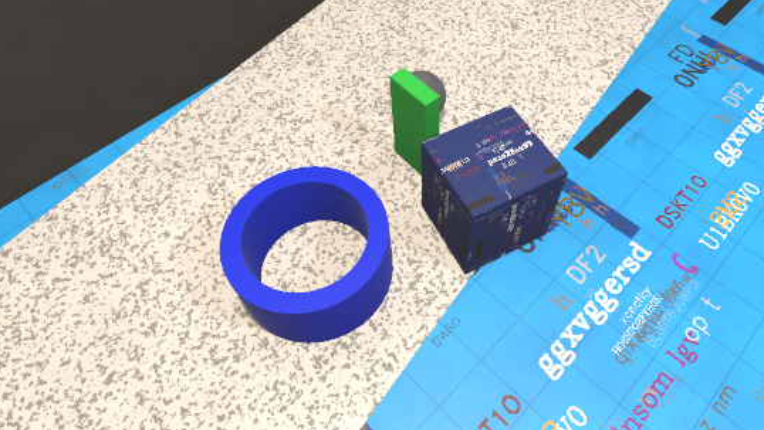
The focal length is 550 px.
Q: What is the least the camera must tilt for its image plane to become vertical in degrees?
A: 58
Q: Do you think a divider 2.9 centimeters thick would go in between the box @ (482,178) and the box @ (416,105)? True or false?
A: False
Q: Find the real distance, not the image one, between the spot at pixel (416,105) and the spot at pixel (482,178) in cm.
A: 6.9
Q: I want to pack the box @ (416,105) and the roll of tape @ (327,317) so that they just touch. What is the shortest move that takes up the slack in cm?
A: 5.3
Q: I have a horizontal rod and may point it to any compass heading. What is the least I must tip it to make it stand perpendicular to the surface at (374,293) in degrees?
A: 0
